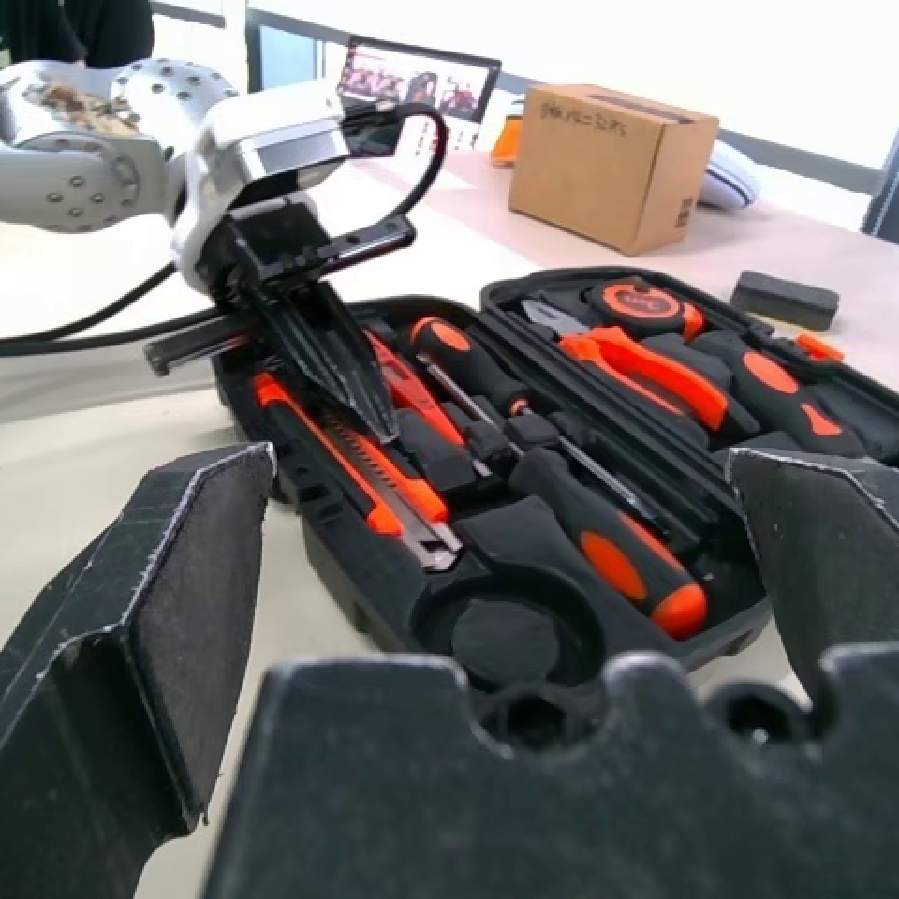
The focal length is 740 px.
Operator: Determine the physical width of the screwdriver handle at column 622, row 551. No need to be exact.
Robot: 0.02 m
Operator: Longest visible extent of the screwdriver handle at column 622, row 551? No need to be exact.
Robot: 0.09 m
